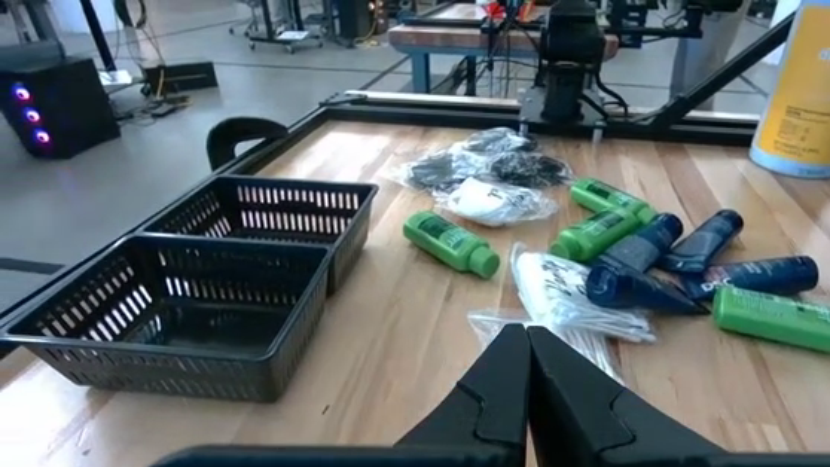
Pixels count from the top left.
If you cut out the white packet at x=497, y=205 and the green tube at x=800, y=324 and pasted them in a row reversing their left-to-right order, which would be leftmost, the white packet at x=497, y=205 or the green tube at x=800, y=324? -> the green tube
Relative to the green tube at x=800, y=324, is a rightward gripper move in the camera view a move toward or away from it? -> toward
